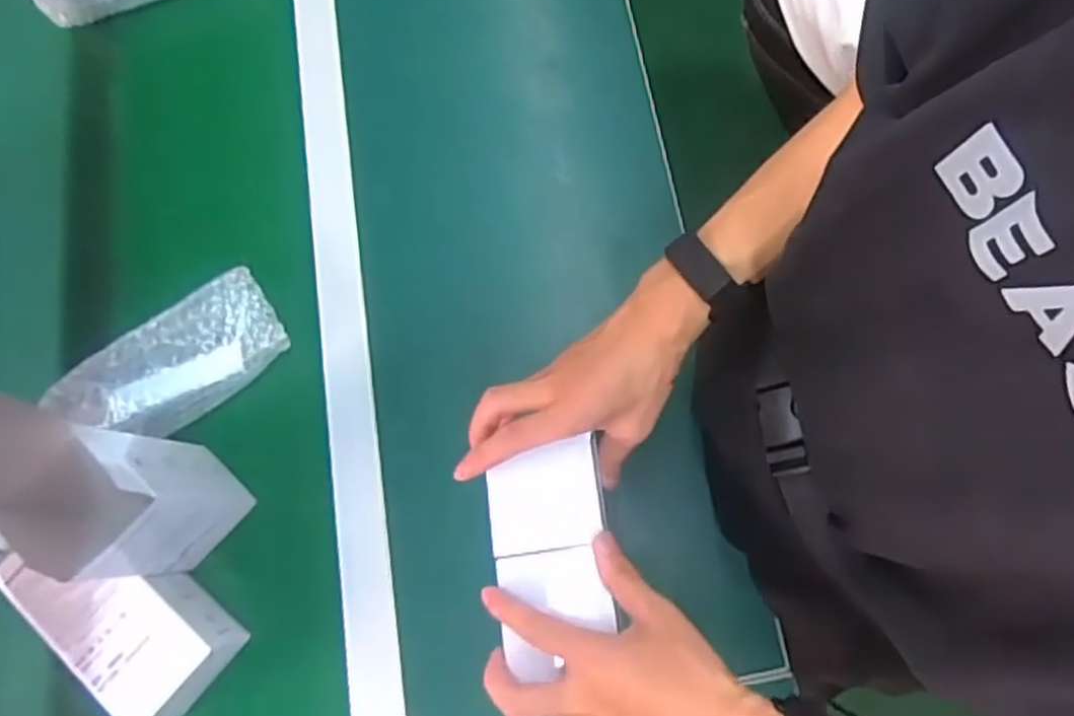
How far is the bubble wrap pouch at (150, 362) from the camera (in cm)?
65.1
